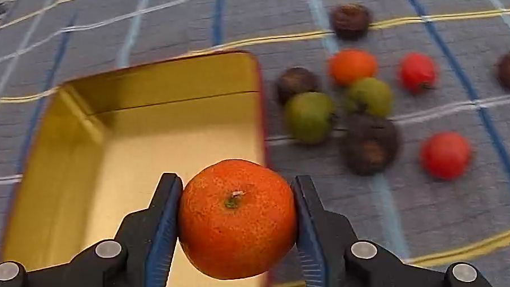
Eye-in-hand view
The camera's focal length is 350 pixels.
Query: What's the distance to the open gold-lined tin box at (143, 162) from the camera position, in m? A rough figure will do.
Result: 0.27 m
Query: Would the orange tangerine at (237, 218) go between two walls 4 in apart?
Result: yep
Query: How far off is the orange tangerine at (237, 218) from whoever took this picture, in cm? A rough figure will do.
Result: 9 cm
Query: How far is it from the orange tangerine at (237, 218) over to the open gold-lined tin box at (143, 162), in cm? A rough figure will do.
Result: 19 cm
